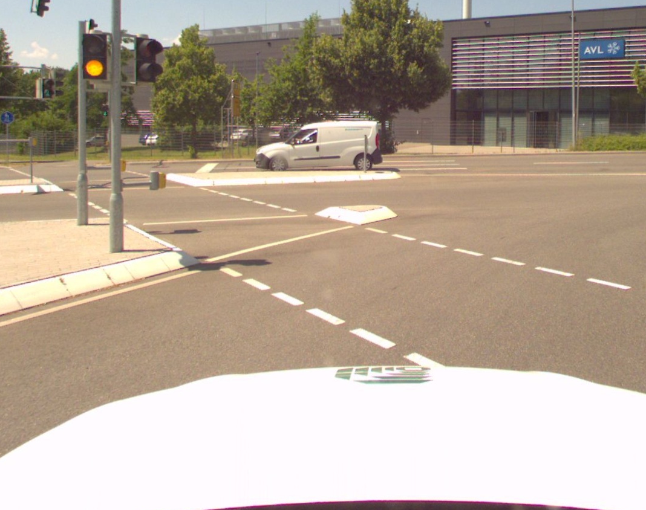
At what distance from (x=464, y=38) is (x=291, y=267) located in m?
50.2

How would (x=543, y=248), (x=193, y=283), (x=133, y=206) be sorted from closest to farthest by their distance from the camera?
(x=193, y=283) < (x=543, y=248) < (x=133, y=206)

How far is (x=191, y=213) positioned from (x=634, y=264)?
27.5 ft

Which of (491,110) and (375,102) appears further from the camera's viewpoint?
(491,110)

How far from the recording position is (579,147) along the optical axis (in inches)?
1061

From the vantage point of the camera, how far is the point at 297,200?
14212 mm

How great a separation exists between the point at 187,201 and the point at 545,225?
8.20 metres

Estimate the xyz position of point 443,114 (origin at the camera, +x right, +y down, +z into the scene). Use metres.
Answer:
(11.47, -13.02, 53.31)

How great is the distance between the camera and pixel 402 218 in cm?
1116

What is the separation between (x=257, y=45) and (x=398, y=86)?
147 feet

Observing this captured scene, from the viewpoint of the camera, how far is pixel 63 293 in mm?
6234

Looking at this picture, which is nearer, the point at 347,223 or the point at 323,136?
the point at 347,223

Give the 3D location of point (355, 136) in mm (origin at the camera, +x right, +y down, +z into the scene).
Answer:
(1256, -4229, 20926)

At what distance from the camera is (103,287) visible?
6581mm

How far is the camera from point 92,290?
6.46 meters

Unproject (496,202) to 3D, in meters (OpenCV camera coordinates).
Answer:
(4.03, -1.18, 13.26)

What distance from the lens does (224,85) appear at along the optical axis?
33469mm

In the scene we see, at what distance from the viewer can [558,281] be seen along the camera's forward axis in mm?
6471

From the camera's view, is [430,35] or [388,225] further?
[430,35]

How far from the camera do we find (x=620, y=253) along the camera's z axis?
7.91 metres

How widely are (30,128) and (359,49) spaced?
1456 inches

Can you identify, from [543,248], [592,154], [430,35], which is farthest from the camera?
[430,35]

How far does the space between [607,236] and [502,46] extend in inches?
1782
